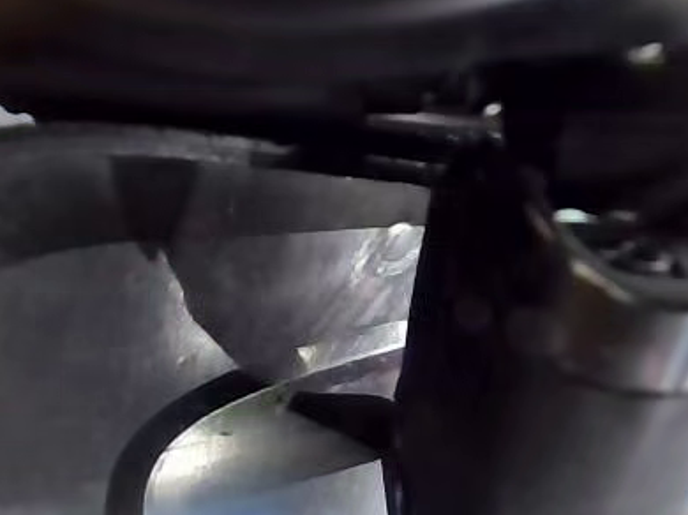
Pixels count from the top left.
- Camera-to-pixel 584,307 range, in centimetres?
= 4.5
- So how far away from us is pixel 120,154 in this picture, in centimetres?
= 5.5
- Pixel 265,300 vs pixel 429,111, which is nearer the lens?
= pixel 429,111
- Compute the depth of pixel 568,452 in camera coordinates. Report lengths in centimetres.
= 5.1
